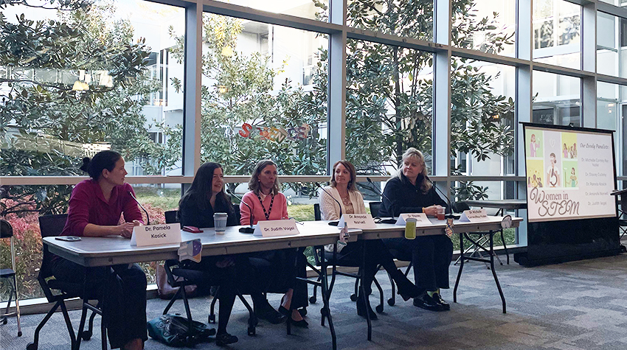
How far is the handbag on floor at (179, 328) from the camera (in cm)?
322.5
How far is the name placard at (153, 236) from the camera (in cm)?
253.5
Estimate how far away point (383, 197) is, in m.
4.375
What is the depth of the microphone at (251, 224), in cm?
310.0
